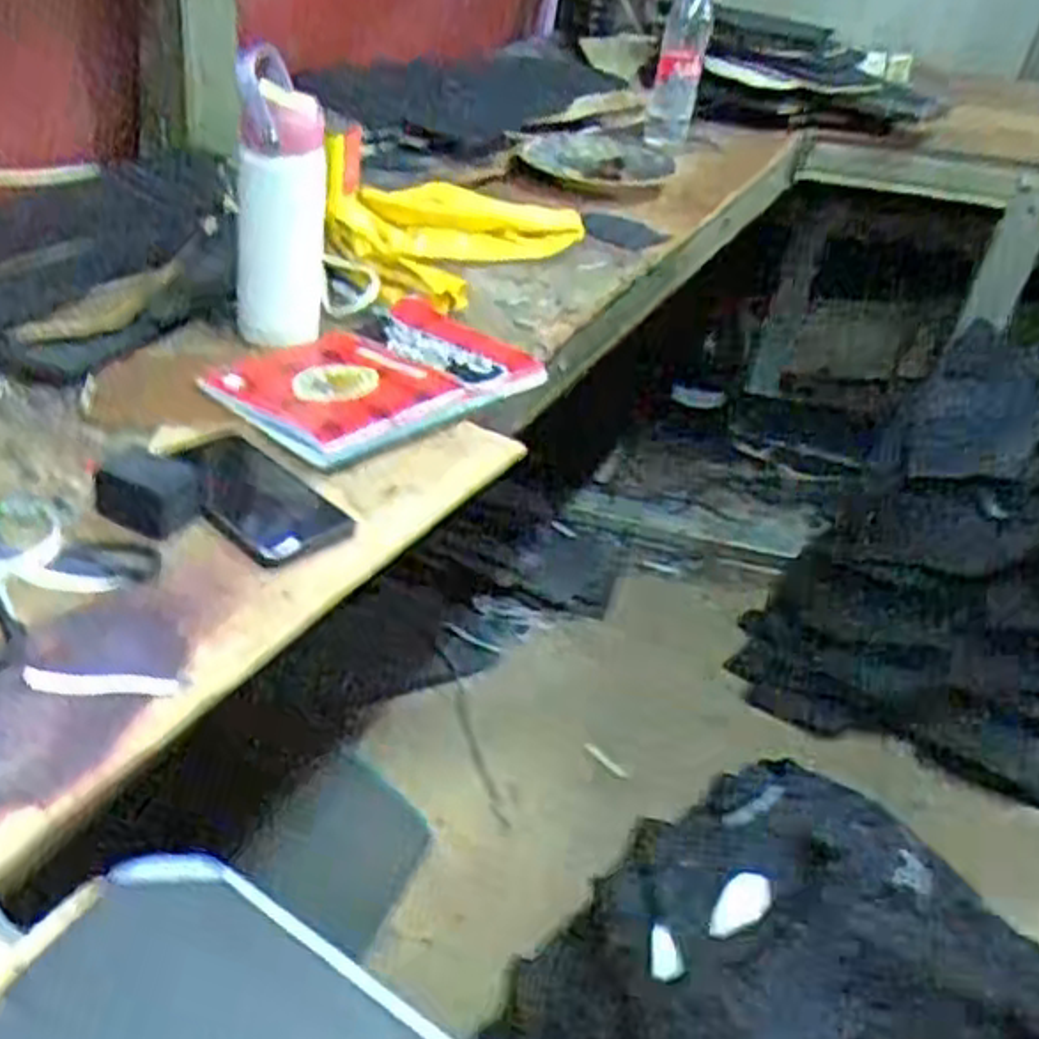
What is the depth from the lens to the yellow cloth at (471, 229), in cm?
120.6
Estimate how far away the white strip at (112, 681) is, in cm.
63.7
